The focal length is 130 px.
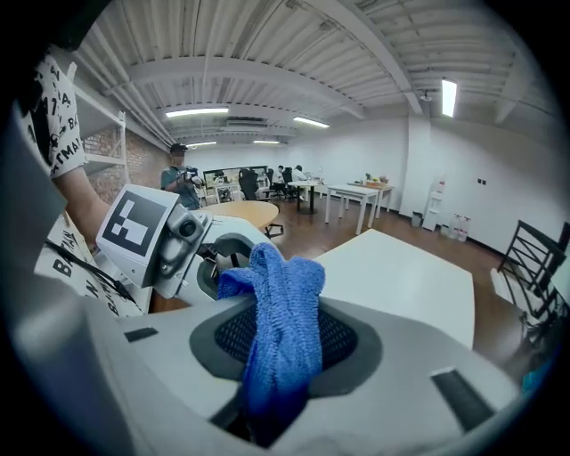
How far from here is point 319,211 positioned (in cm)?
354.0

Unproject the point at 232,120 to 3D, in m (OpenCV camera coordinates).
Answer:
(-1.708, -3.301, 3.404)

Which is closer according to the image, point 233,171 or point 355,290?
point 355,290

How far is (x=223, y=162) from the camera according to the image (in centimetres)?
531.1

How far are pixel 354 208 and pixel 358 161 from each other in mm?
1456

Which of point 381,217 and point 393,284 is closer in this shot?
point 393,284

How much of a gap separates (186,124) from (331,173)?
5070mm

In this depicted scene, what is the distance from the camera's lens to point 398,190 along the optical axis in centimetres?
286.4

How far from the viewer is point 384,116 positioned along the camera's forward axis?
247.3 centimetres

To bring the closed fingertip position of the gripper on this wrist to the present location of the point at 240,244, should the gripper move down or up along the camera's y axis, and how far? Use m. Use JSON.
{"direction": "up", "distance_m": 0.029}

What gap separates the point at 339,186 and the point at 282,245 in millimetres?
1568

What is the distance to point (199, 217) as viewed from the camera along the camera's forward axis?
132 millimetres

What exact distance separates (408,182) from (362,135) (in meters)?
1.855

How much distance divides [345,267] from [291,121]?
18.105 feet

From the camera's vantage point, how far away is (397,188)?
2869 mm

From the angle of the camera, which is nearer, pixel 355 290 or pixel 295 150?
pixel 355 290

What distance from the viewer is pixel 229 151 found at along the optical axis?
523.2cm

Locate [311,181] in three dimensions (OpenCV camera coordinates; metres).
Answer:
(0.655, -1.175, 3.408)

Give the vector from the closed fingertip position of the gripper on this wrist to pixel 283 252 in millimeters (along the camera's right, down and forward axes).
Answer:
(-34, 349, 1875)

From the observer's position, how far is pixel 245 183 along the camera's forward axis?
2.079m

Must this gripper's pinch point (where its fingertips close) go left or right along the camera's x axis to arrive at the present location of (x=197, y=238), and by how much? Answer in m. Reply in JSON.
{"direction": "left", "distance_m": 0.089}

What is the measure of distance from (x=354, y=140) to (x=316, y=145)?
156.1 cm

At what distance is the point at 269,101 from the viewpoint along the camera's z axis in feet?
9.108

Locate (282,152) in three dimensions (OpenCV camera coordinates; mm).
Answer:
(-176, -3520, 5995)

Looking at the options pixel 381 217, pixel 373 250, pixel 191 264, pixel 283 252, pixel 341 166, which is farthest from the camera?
pixel 341 166

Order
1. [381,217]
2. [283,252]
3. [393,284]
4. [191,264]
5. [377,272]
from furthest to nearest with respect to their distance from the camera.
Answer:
[381,217] → [283,252] → [377,272] → [393,284] → [191,264]

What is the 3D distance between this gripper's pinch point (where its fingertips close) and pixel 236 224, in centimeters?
8.7
